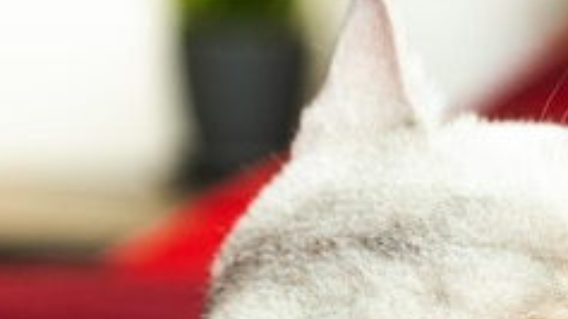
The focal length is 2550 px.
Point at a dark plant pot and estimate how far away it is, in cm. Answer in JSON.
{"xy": [240, 94], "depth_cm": 155.7}
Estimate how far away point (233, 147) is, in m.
1.600
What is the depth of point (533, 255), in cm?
61.9
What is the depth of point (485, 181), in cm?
64.0
